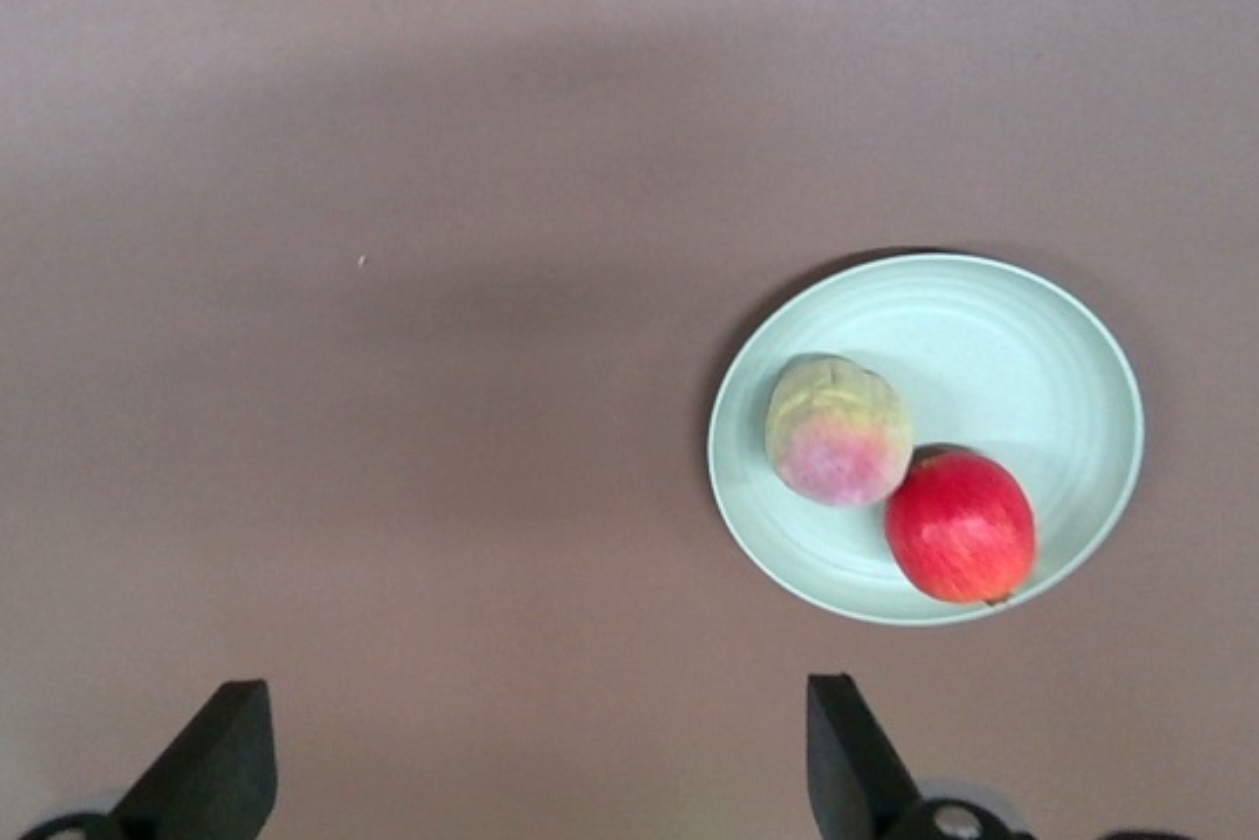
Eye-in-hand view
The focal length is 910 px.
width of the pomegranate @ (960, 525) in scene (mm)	74
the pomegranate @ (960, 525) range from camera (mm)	460
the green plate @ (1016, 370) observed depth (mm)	484
